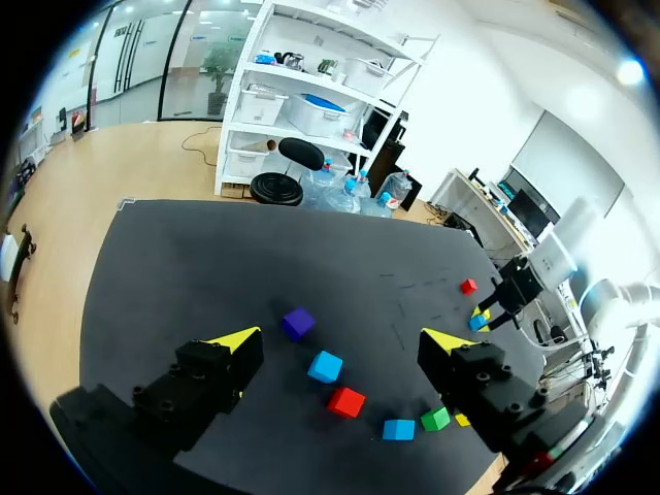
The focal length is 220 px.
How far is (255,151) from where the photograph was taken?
49.95 inches

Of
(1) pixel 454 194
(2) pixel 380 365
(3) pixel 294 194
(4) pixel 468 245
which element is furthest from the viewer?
(1) pixel 454 194

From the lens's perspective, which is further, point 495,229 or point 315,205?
point 495,229

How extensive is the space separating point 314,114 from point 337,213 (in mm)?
1017

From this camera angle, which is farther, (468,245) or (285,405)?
(468,245)

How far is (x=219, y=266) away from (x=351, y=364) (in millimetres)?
238

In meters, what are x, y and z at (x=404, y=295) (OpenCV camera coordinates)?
(0.128, 0.086, 0.412)

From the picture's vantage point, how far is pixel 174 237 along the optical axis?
0.28 m

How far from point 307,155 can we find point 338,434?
1229 mm

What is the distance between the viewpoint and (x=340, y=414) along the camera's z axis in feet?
0.68

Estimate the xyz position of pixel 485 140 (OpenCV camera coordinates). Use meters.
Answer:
(1.935, -1.487, 2.136)

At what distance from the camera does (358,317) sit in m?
0.33

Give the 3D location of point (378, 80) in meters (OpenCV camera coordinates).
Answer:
(0.260, -1.148, 1.106)

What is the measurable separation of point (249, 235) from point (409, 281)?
334 mm

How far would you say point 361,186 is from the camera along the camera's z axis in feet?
4.73

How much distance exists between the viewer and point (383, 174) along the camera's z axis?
1884 mm

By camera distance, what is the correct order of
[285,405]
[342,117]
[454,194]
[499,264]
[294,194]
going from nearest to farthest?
1. [285,405]
2. [294,194]
3. [342,117]
4. [499,264]
5. [454,194]

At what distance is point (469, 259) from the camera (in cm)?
67.4

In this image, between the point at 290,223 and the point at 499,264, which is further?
the point at 499,264

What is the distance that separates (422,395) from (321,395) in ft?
0.55

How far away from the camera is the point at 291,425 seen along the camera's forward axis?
7.38 inches

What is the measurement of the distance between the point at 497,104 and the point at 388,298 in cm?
306.7

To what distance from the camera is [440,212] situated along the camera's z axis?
285.6cm
